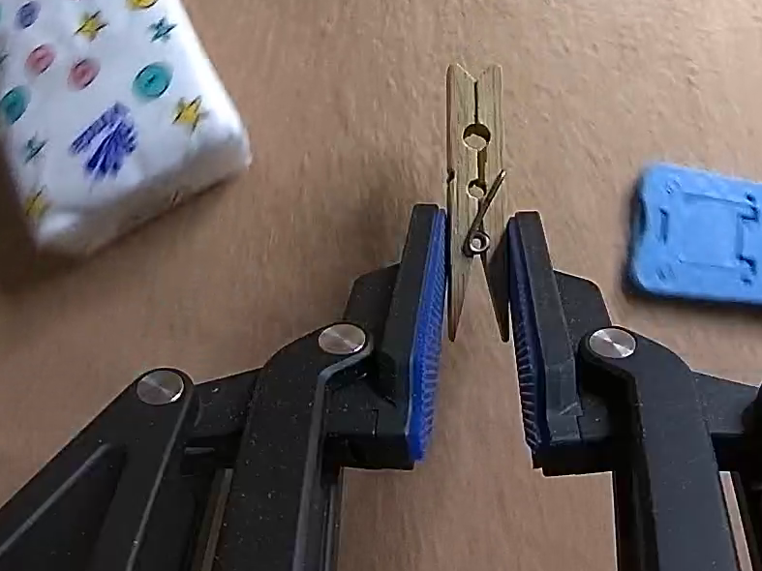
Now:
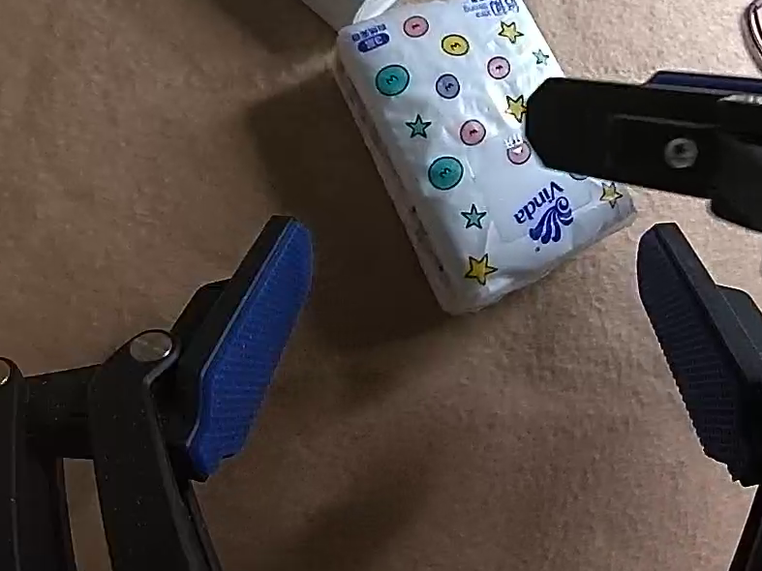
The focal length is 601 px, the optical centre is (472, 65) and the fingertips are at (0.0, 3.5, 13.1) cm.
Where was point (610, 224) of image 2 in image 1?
[202, 149]
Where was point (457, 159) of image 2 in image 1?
[23, 90]
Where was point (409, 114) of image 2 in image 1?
out of view
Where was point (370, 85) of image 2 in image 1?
out of view
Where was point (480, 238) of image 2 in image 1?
[37, 172]
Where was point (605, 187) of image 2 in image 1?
[182, 106]
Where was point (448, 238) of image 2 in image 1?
[16, 175]
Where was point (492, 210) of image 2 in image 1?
[50, 140]
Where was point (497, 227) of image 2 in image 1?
[54, 159]
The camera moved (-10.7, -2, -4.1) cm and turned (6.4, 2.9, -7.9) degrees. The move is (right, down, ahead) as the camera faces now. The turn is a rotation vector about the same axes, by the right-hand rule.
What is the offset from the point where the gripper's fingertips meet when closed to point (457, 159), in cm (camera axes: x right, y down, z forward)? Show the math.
Same point in image 1: (23, 90)
Lens distortion: too large to triangulate
Estimated depth ≈ 14.6 cm
Right of the camera = (x − centre x) × depth ÷ focal length = (457 − 472) × 14.6 ÷ 601 = -0.4 cm
Down from the camera = (y − centre y) × depth ÷ focal length = (159 − 65) × 14.6 ÷ 601 = 2.3 cm
Offset = (right, down, depth) − fingertips = (-0.4, 2.3, 14.6) − (0.0, 3.5, 13.1) = (-0.4, -1.2, 1.5) cm
If I closed now, would that point be between the fingertips? no
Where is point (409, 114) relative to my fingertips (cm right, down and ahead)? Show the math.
Same point in image 1: out of view, so can't triangulate
Estimated depth ≈ 14.8 cm
Right of the camera = (x − centre x) × depth ÷ focal length = (409 − 472) × 14.8 ÷ 601 = -1.6 cm
Down from the camera = (y − centre y) × depth ÷ focal length = (114 − 65) × 14.8 ÷ 601 = 1.2 cm
Offset = (right, down, depth) − fingertips = (-1.6, 1.2, 14.8) − (0.0, 3.5, 13.1) = (-1.6, -2.3, 1.7) cm
If I closed now, would that point be between the fingertips? no
